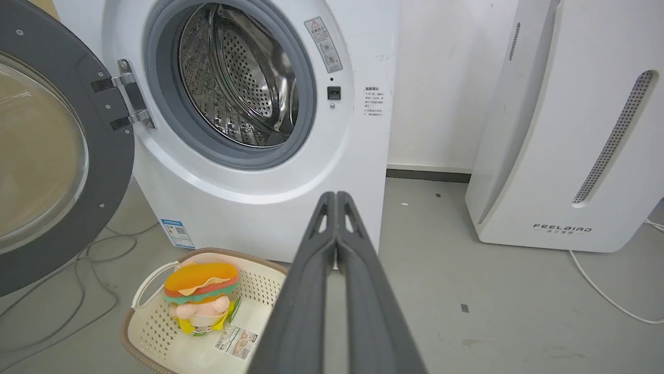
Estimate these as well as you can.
(1) What's the depth of the spot at pixel (224, 330) in this frame (cm)? Answer in JSON.
Solution: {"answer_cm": 56.8}
(2) How long would a straight line from the burger plush toy at (201, 295) to the spot at pixel (597, 171) be (cm)? Answer in JSON.
Solution: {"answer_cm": 89.4}
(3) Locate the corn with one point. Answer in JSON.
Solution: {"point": null}
(4) farther from camera: the washing machine door than the spot at pixel (119, 190)? Answer in JSON.
Solution: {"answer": false}
(5) Estimate how far from the lens the cream basket is. Answer in cm. Answer in JSON.
Solution: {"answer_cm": 51.3}
(6) At which pixel can you see the white FEELBIRD appliance, and how far away, in cm? Answer in JSON.
Solution: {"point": [565, 130], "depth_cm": 50.8}
(7) Tell me which of the spot at pixel (241, 356) and the spot at pixel (188, 14) is more distant from the lens. Answer in JSON.
Solution: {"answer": "spot at pixel (241, 356)"}
